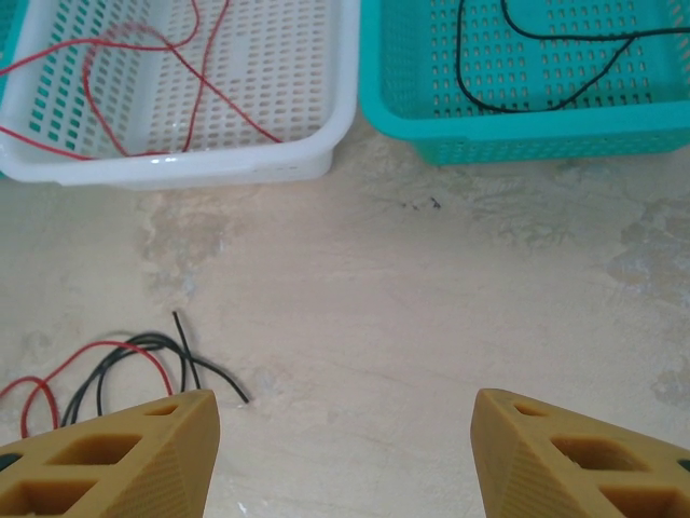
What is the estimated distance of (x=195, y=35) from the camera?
432mm

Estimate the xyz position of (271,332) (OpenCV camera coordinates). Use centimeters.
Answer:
(-5.6, 6.0, 33.6)

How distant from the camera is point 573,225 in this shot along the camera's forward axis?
0.317 m

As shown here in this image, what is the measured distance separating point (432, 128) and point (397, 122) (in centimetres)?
2.1

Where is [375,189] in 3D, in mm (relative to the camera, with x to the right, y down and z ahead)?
(28, -56, 354)

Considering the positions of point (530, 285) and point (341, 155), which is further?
point (341, 155)

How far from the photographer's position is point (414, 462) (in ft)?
0.957

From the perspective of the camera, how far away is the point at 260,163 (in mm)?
259

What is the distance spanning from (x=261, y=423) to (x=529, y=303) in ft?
0.712

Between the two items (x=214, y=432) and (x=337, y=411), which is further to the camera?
(x=337, y=411)

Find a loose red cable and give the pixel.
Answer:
(171, 48)

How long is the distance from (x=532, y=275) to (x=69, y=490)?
1.015 ft

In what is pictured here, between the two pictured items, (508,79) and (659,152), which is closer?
(659,152)

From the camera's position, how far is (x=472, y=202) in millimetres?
336

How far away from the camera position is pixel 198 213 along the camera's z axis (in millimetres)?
379

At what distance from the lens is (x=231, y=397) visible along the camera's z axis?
327 millimetres

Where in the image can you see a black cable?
(458, 66)

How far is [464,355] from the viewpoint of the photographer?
30.5 cm

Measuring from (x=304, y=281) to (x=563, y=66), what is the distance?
0.913 feet
